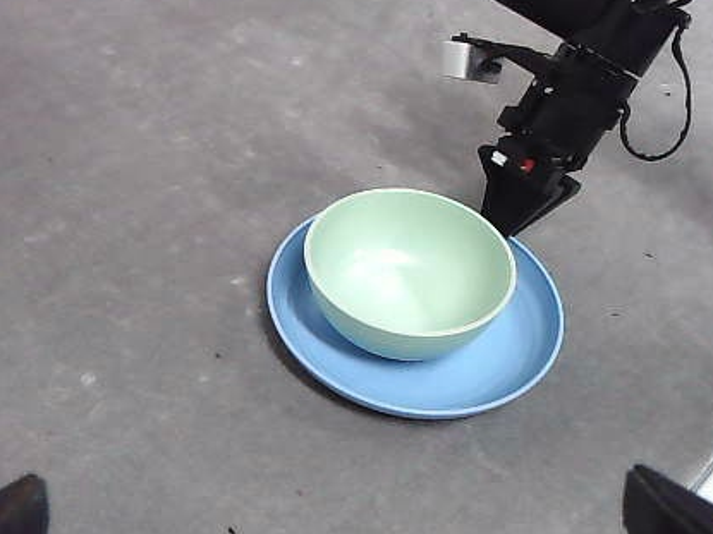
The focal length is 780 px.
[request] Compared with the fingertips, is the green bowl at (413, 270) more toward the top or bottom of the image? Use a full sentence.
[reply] The green bowl at (413, 270) is nearer the top of the image than the fingertips.
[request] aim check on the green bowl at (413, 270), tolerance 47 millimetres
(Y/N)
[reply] N
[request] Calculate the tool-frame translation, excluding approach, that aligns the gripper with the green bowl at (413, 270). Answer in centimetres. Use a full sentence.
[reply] The sideways and vertical offset from the gripper's axis to the green bowl at (413, 270) is 5.2 centimetres to the right and 10.1 centimetres down.
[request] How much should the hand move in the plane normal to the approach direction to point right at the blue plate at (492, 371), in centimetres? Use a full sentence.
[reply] The alignment correction needed for the blue plate at (492, 371) in the tool frame is 9.7 centimetres to the right and 14.6 centimetres down.
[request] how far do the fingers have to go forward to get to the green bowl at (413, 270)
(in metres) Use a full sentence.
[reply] Projected onto the approach axis, the distance from the fingertips to the green bowl at (413, 270) comes to 0.426 metres.
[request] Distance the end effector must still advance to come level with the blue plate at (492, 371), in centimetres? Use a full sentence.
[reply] The remaining forward travel before the fingers are even with the blue plate at (492, 371) is 35.1 centimetres.
